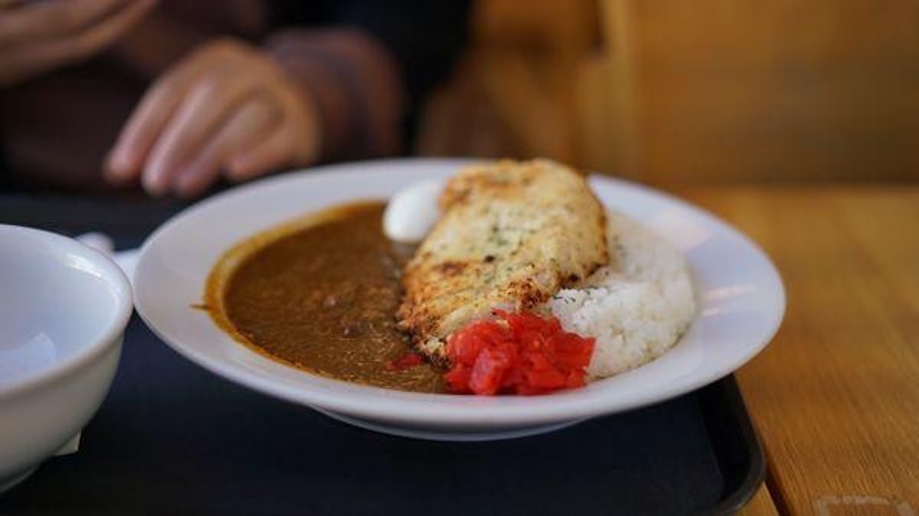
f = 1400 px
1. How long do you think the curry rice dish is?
roughly 20.3cm
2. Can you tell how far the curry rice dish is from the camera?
roughly 57.7cm
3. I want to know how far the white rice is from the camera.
roughly 56.8cm
